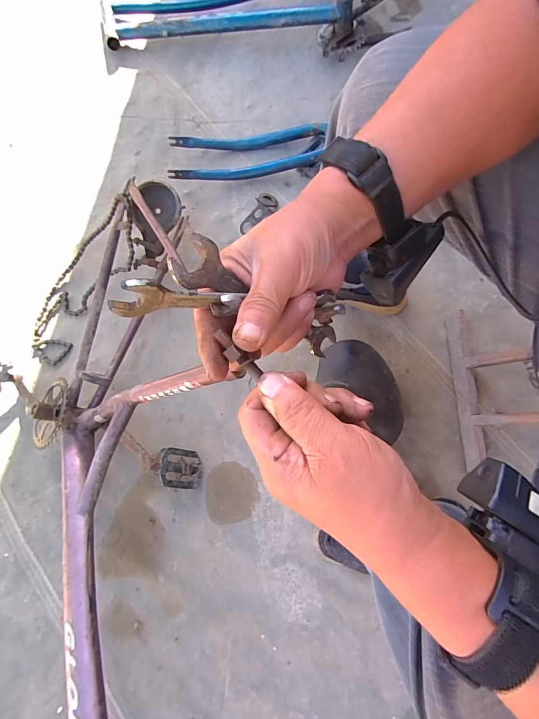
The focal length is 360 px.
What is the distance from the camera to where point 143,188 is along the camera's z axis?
72.5cm

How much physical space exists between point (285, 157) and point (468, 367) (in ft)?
2.066

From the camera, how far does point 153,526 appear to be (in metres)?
0.673

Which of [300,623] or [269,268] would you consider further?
[300,623]

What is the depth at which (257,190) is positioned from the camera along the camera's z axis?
0.803m

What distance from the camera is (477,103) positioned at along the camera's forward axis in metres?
0.226

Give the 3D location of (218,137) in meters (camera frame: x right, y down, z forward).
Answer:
(-0.126, -0.551, 0.889)

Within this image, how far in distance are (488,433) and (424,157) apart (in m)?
0.618

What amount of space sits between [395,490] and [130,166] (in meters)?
0.949

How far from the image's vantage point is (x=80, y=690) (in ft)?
1.366

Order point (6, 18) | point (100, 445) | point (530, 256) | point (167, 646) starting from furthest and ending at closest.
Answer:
point (6, 18)
point (167, 646)
point (100, 445)
point (530, 256)

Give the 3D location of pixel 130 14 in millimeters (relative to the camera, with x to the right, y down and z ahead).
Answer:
(-363, -904, 938)

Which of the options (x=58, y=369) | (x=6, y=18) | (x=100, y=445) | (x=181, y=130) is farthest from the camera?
(x=6, y=18)

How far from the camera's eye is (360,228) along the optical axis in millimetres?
251

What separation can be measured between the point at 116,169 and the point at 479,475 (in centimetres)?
96.2

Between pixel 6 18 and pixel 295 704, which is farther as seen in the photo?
pixel 6 18

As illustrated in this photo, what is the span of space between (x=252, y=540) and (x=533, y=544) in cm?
54.1

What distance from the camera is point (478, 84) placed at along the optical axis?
22.2cm

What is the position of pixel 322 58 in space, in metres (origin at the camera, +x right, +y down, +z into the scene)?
(0.131, -0.742, 0.885)

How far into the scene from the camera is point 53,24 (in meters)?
1.159

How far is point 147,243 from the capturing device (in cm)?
73.9

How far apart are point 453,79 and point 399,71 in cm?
8.9

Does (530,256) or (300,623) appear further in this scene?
(300,623)
